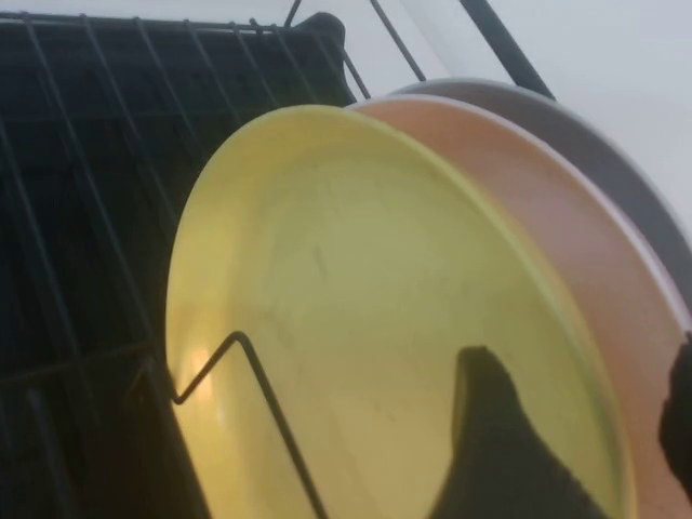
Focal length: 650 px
Q1. distance from camera to pixel x=191, y=338?
A1. 258 millimetres.

Q2. Compare the depth of pixel x=189, y=421 and pixel x=264, y=203. Which is farther?
A2. Pixel x=189, y=421.

Q3. Is pixel x=182, y=436 nearer to the camera than pixel x=283, y=155, or the other way round?
A3. Pixel x=283, y=155.

Q4. Estimate the real-world distance between pixel x=189, y=421 and pixel x=191, y=338.
A4. 33 millimetres.

Q5. Please tell me the depth of pixel x=184, y=436 as seen from the camera.
A5. 260 millimetres.

Q6. the depth at pixel x=686, y=351?
A6. 120 millimetres.

Q7. How far apart are pixel x=264, y=203 and pixel x=283, y=155 in real space, point to point?
A7. 26 millimetres.

